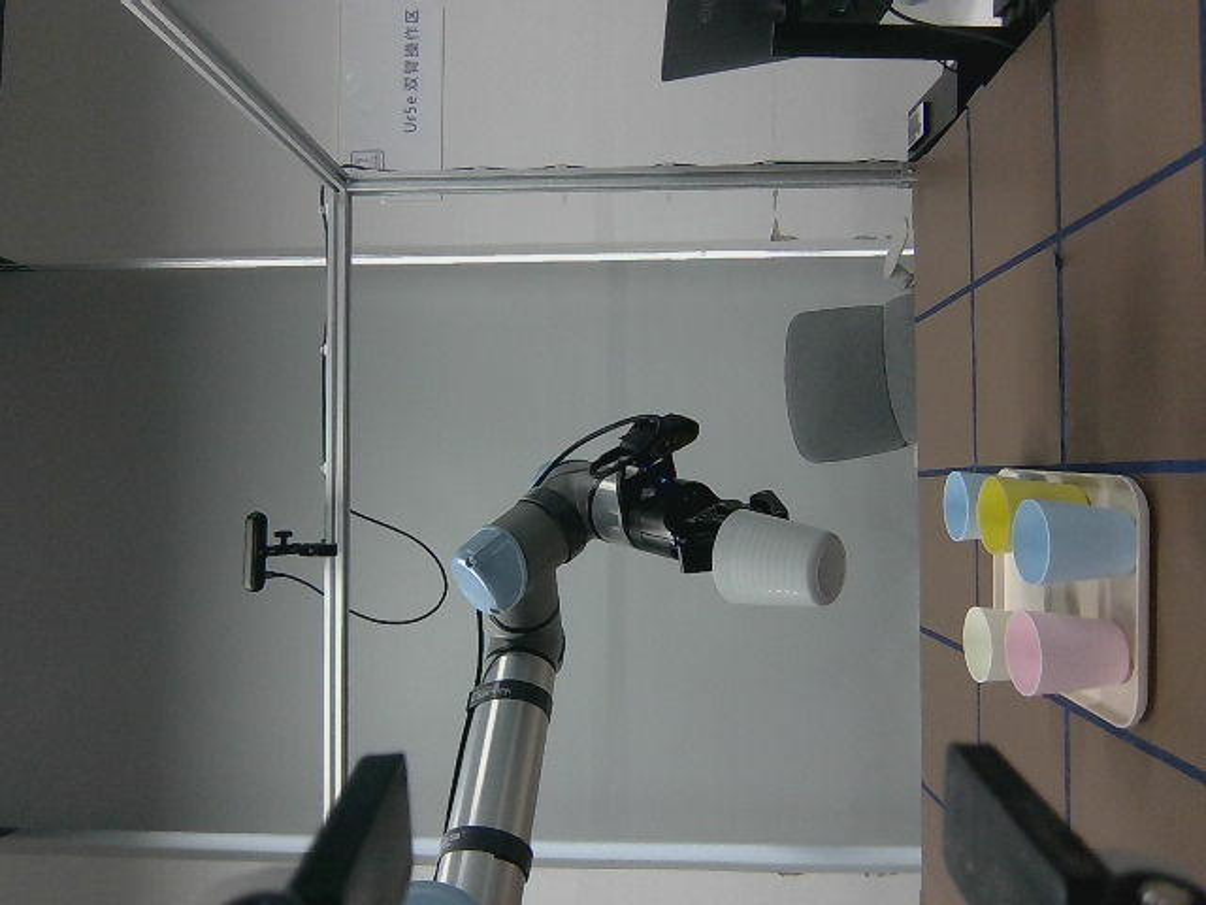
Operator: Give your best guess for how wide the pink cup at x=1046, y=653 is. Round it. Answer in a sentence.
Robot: A gripper closing on the pink cup at x=1046, y=653 needs an opening of about 7 cm.
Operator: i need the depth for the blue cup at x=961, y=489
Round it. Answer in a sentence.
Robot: In camera coordinates, the blue cup at x=961, y=489 has a depth of 95 cm.
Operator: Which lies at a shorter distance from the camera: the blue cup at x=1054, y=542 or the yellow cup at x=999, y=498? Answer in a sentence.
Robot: Weighing the blue cup at x=1054, y=542 against the yellow cup at x=999, y=498 for camera distance, the nearer is the blue cup.
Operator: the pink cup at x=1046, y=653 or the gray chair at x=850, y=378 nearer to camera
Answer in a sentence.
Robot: The nearer to the camera, of the pink cup at x=1046, y=653 and the gray chair at x=850, y=378, is the pink cup.
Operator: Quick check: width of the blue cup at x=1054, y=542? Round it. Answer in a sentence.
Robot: Edge to edge, the blue cup at x=1054, y=542 spans 6 cm.
